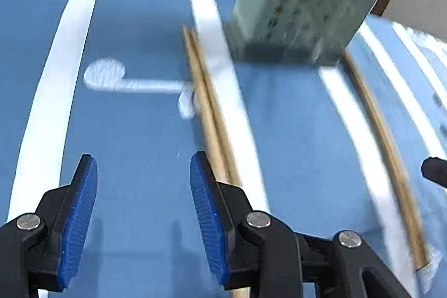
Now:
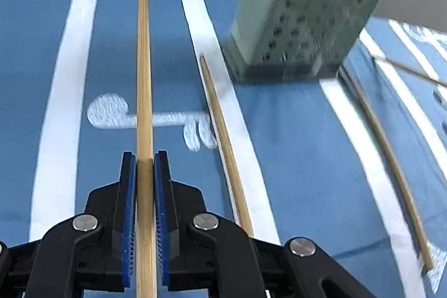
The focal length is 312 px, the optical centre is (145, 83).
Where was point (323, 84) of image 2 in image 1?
[323, 71]
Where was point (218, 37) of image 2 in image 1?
[221, 17]
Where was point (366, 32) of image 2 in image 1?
[369, 30]
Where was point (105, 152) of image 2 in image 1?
[97, 114]
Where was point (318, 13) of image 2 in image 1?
out of view
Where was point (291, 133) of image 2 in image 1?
[287, 114]
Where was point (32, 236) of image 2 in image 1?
[14, 190]
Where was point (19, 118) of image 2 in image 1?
[15, 76]
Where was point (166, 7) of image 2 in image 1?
out of view
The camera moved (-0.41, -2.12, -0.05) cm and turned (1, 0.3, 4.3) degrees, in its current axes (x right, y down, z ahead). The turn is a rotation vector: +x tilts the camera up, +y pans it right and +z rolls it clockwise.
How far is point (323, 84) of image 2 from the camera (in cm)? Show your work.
In image 1: (323, 71)
Lens distortion: too large to triangulate
Depth ≈ 29.0 cm
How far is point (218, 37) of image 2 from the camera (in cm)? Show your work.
In image 1: (221, 17)
Lens distortion: small
Corrected for the turn = (221, 17) rotated by (-1, -0.3, -4.3) degrees = (214, 17)
Disparity in y = 17 − 37 = -20 px
Pixels from centre = 17 − 83 = -66 px
Depth = (focal length × move down − pixels from centre × move ahead) / disparity = (312 × (-2.12) − (-66) × (-0.05)) / (-20) = (-661.44 − 3.3) / (-20) = -664.74 / (-20) = 33.2 cm
